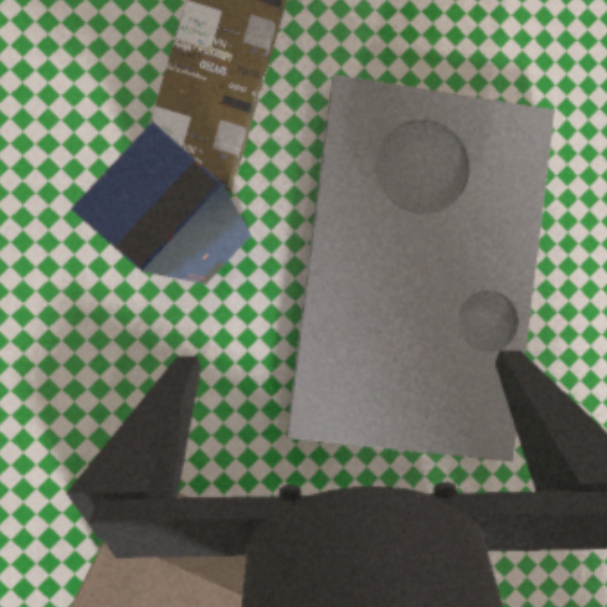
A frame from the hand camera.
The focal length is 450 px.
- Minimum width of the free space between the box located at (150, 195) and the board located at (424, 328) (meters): 0.03
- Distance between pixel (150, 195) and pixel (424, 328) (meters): 0.15
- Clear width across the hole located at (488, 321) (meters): 0.03
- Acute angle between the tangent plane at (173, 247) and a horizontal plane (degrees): 89
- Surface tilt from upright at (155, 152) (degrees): 90
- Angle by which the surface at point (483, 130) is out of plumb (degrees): 90
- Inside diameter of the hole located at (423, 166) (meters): 0.05
